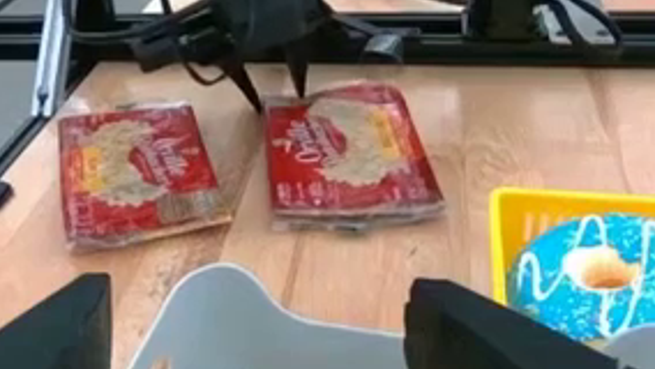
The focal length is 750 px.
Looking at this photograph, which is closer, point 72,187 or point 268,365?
point 268,365

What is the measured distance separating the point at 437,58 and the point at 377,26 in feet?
0.202

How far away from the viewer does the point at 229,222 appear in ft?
1.511

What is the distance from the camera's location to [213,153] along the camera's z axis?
0.529 m

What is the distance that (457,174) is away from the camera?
507mm

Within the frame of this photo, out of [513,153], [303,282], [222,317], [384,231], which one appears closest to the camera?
[222,317]

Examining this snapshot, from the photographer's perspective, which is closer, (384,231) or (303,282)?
(303,282)

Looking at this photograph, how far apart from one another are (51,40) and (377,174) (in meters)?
0.307

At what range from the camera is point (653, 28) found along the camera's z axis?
64.7 cm

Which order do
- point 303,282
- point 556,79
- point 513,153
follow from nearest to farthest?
point 303,282, point 513,153, point 556,79

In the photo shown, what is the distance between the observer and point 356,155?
1.660 feet

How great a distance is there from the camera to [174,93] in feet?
2.005

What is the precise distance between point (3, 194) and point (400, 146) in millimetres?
271

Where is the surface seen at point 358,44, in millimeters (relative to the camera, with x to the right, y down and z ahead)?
(23, -116, 631)

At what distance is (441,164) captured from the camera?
0.515 m

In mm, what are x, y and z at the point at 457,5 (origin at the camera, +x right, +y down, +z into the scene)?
(114, -162, 706)

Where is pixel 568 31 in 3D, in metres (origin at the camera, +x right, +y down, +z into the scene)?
(0.185, -0.121, 0.628)

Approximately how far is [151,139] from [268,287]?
6.67 inches

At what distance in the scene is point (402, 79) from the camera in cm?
61.8

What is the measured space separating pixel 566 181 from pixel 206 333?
0.279 meters

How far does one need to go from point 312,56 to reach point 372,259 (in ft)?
0.859

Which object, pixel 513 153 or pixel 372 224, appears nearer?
pixel 372 224

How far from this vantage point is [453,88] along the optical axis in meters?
0.604
